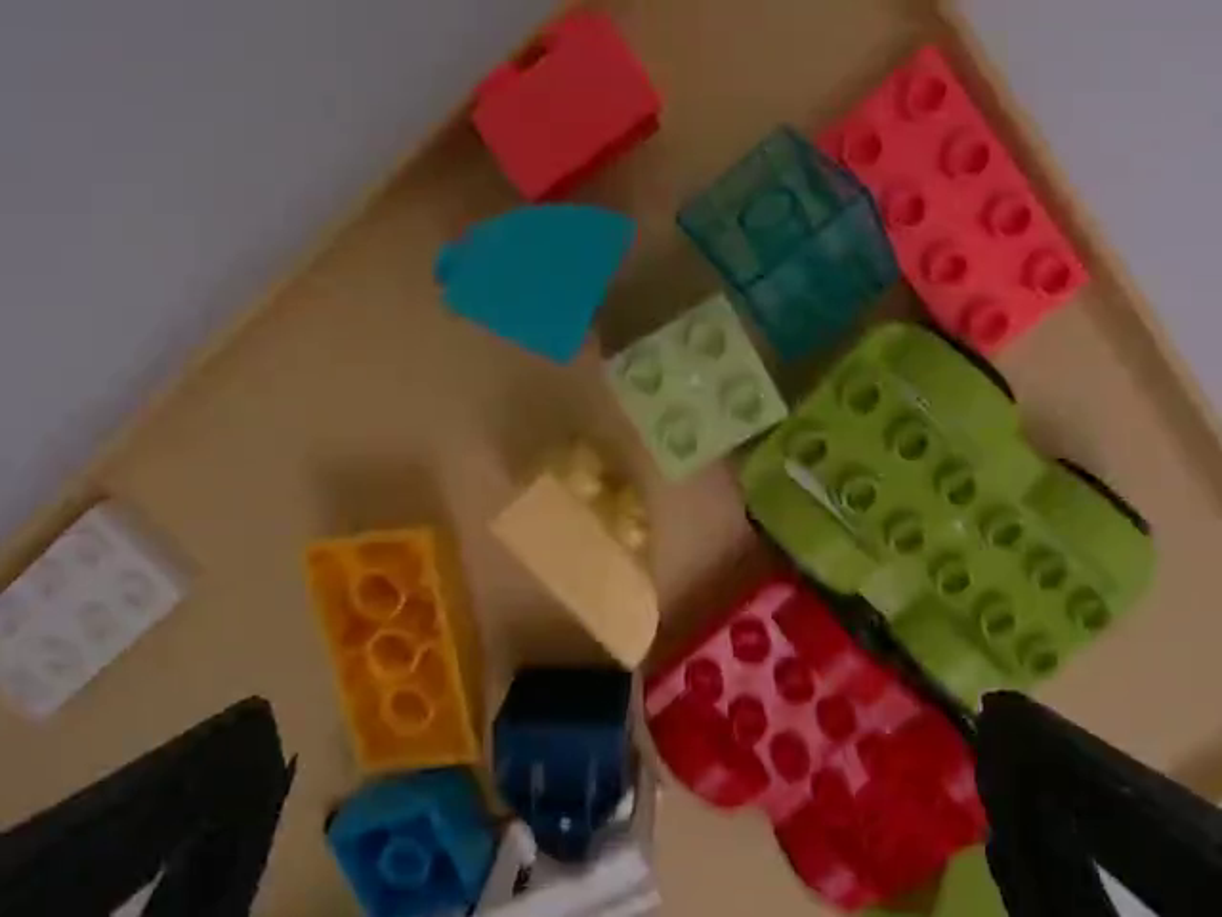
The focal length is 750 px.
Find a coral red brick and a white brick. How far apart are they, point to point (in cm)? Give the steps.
Coral red brick: pixel (955, 199), depth ≈ 16.4 cm
White brick: pixel (84, 606), depth ≈ 20.3 cm
Difference across the image ≈ 24.3 cm
Depth difference = 20.3 − 16.4 = 3.9 cm
Total distance = √(difference across the image² + depth difference²) = √(24.3² + 3.9²) = 24.6 cm
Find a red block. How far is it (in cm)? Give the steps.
Location: (564, 104)
Opposite edges: (494, 157), (635, 55)
Apparent span = √((635 − 494)² + (157 − 55)²) = 174 px
True span ≈ 3.4 cm
Distance = focal length × true span ÷ apparent span = 750 × 3.4 ÷ 174 = 14.7 cm
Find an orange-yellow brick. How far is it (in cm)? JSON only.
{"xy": [398, 650], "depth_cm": 18.9}
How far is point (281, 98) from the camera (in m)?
0.178
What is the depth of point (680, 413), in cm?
17.4
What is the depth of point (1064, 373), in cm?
18.7
